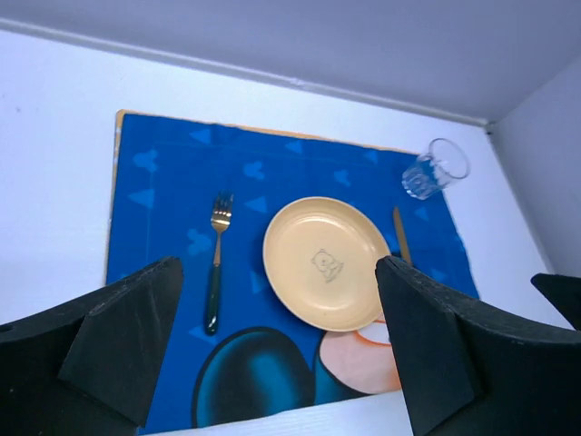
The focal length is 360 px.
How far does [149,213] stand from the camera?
45.0 centimetres

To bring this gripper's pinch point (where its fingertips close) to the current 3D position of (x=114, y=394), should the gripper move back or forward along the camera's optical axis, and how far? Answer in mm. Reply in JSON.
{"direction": "back", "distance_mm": 54}

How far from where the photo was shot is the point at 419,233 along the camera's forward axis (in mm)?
614

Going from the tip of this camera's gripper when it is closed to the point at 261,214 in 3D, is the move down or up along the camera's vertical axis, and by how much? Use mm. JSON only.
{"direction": "up", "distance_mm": 28}

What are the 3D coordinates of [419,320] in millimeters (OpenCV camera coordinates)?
(37, 28, 103)

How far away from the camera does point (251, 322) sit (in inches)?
17.24

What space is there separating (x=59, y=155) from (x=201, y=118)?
20.3 cm

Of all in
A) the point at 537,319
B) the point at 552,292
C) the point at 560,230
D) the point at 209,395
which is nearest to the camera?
the point at 552,292

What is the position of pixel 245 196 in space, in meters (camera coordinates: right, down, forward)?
(-0.069, -0.038, 0.516)

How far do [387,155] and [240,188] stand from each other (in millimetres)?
309

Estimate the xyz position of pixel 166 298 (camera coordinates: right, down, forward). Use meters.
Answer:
(-0.047, 0.028, 0.133)

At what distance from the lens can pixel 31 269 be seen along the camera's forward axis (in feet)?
1.236

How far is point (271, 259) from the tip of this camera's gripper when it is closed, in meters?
0.326

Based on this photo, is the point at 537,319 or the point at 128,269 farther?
the point at 537,319

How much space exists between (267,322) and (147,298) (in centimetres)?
34.4

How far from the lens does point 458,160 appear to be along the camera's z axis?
0.645 m

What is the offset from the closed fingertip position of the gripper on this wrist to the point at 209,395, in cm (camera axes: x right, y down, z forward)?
(-8.6, 17.2, 23.6)

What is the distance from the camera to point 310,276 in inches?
19.41

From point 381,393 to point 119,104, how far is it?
1.773ft

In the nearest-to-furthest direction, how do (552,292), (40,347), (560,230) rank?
(40,347), (552,292), (560,230)

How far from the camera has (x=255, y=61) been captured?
63.8 centimetres

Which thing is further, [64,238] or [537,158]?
[537,158]

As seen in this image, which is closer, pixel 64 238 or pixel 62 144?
pixel 64 238

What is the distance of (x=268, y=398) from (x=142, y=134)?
38.5 cm

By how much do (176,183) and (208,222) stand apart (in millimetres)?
71

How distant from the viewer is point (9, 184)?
0.406 meters

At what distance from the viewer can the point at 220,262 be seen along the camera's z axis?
453mm
